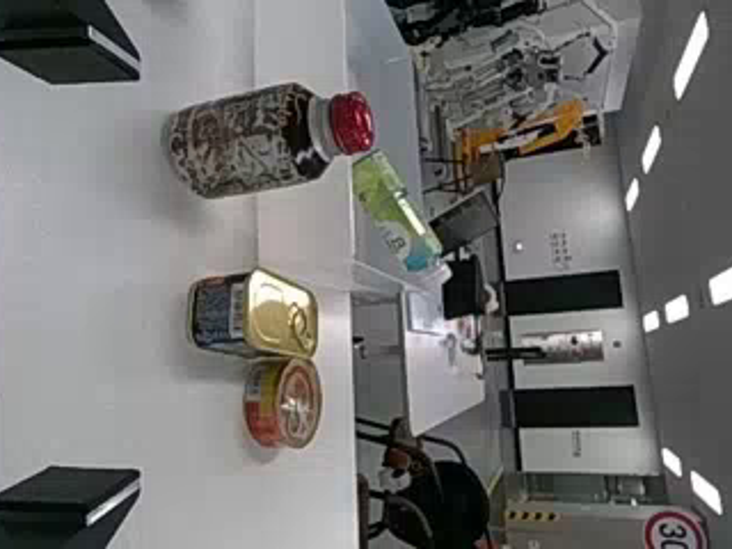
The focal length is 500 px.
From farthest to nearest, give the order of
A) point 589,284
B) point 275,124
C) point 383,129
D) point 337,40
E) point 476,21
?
point 589,284 → point 476,21 → point 383,129 → point 337,40 → point 275,124

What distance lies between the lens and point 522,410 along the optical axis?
897.9 cm

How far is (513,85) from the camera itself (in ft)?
13.527

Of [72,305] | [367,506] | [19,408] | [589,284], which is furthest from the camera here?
[589,284]

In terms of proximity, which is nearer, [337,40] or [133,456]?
[133,456]

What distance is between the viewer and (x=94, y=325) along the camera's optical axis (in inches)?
10.36

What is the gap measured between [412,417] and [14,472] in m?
1.037

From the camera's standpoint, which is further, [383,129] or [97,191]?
[383,129]

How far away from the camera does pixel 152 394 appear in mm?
296

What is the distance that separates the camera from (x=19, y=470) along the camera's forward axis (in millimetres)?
219

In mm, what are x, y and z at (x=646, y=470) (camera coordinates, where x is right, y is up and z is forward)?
(4845, -3387, 8334)

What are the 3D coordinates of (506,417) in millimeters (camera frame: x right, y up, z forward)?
(2606, -2646, 9074)

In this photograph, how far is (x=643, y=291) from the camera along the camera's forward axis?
25.636 feet

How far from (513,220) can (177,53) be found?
8.578 m

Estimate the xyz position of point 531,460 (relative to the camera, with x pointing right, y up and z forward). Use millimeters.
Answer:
(3036, -3412, 8938)

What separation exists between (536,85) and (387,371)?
267.2 cm

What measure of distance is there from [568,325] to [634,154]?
9.963ft

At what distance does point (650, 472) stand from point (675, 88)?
20.949ft

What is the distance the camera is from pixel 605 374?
8409 mm

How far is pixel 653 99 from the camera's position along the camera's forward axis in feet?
21.207

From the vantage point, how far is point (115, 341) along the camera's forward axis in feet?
0.902

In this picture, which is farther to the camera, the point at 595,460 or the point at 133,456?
the point at 595,460

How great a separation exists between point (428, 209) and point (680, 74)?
11.073ft
